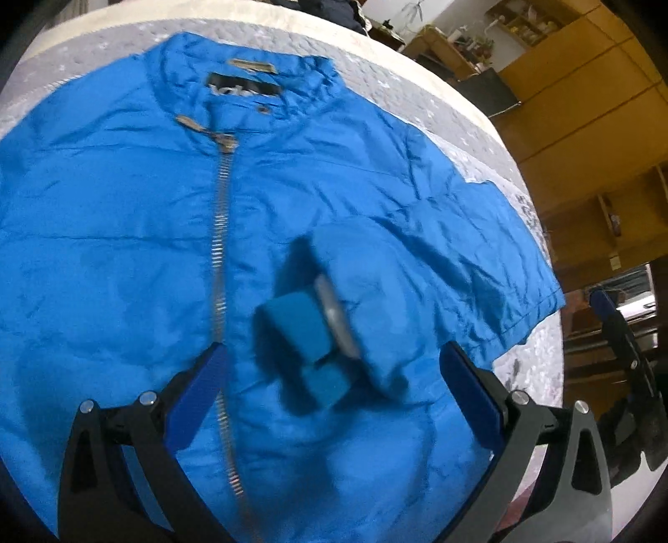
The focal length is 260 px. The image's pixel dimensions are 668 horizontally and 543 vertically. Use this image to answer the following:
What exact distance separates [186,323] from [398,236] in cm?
14.1

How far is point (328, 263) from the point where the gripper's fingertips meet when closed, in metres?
0.041

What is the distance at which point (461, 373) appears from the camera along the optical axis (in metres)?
0.087

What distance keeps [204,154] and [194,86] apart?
0.073m

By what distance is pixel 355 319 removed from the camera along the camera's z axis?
0.408ft

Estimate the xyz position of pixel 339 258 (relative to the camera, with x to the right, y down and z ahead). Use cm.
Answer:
(0.2, -0.8, 13.4)

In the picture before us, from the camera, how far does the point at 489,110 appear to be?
3.787 ft

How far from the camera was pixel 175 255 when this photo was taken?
112 millimetres

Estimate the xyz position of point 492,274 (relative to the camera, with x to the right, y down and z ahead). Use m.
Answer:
(0.120, 0.000, 0.170)

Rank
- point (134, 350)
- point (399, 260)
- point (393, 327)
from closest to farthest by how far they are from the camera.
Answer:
point (134, 350)
point (393, 327)
point (399, 260)

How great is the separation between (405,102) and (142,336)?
38.3 cm

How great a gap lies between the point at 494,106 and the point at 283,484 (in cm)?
186.1

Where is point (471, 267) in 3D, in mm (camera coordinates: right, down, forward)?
(98, -5, 169)

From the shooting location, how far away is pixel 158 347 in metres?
0.096

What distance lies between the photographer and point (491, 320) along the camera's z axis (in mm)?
167

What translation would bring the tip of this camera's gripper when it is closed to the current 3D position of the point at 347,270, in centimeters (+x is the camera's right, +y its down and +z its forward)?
(0.6, -3.7, 0.2)

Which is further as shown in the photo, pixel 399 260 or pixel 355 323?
pixel 399 260

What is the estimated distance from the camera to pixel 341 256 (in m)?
0.135

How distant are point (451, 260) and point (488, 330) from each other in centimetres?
6.2

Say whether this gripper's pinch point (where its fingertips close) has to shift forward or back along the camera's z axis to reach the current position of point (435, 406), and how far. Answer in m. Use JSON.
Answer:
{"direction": "forward", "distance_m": 0.026}

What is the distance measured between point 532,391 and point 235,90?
1.706 ft

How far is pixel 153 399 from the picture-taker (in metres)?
0.059

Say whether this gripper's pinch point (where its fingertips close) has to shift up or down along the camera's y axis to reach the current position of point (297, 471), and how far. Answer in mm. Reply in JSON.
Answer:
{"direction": "down", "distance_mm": 67}

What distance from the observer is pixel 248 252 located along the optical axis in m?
0.132

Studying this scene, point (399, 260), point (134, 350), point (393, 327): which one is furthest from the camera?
point (399, 260)

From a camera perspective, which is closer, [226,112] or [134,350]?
[134,350]
